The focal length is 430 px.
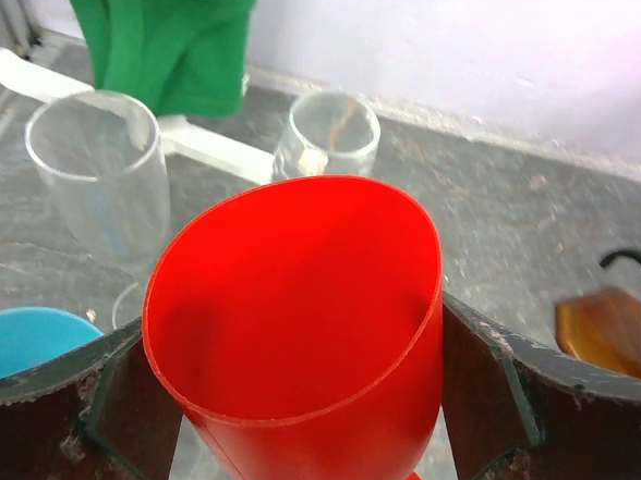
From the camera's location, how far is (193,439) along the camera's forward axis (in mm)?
114

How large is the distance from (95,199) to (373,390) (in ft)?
0.51

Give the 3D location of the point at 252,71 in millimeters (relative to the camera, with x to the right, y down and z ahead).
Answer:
(-85, -210, 529)

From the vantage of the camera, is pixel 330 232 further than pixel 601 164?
No

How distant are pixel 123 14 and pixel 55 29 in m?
0.31

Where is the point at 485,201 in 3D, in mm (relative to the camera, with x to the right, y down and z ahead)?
(198, -46, 510)

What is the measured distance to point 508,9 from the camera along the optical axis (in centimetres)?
43.5

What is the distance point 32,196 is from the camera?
39.0cm

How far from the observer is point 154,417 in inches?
3.55

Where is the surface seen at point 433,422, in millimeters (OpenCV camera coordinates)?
(29, 48, 109)

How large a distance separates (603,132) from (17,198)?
66.9cm

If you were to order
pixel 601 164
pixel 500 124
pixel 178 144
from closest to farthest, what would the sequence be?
pixel 178 144 < pixel 500 124 < pixel 601 164

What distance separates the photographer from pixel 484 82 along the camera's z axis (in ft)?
1.65

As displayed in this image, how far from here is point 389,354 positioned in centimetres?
15.7

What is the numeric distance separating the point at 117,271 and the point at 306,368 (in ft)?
0.87

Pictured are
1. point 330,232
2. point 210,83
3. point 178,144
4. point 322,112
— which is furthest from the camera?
point 178,144

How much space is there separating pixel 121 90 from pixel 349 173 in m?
0.20

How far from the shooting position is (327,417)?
79 millimetres

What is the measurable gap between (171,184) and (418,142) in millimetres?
304

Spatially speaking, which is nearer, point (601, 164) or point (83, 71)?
point (83, 71)

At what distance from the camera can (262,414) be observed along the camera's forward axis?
15.4 cm

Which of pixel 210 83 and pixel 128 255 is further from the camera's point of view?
pixel 210 83

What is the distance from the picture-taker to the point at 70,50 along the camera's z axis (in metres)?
0.51
